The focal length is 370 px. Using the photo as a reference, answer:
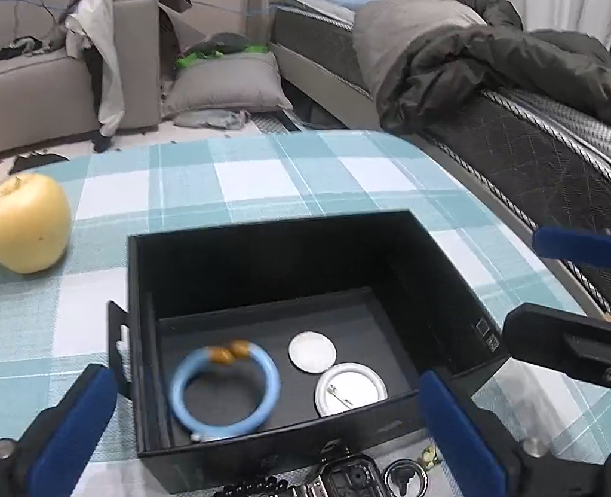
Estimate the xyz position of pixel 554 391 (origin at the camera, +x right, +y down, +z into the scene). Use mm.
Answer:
(201, 107, 226)

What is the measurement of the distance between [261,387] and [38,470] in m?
0.15

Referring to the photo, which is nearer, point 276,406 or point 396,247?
point 276,406

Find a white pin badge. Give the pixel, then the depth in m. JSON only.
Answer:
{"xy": [350, 389], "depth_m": 0.204}

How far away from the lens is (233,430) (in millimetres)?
165

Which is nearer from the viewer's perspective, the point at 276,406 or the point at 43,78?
the point at 276,406

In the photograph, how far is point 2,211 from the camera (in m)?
0.19

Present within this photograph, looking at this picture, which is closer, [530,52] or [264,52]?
[530,52]

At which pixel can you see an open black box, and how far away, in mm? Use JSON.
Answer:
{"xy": [451, 280], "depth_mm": 200}

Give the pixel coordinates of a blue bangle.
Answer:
(226, 392)

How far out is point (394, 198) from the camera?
0.39 meters

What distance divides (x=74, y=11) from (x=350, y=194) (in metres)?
1.09

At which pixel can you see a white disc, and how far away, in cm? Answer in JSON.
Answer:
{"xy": [312, 350], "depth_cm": 22.3}

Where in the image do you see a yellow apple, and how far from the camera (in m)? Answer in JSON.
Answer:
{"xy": [25, 230], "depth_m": 0.196}

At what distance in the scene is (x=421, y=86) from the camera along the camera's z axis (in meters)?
0.71

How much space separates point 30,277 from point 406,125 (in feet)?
2.49

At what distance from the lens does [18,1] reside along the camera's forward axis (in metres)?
0.93

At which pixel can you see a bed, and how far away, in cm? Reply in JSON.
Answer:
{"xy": [565, 148], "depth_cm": 51.5}

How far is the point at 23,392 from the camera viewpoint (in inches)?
6.36

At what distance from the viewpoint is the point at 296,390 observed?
0.664ft

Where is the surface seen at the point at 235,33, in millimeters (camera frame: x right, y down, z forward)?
(-300, -1006, 1485)

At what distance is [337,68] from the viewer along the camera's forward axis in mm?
1148

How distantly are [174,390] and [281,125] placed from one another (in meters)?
1.29
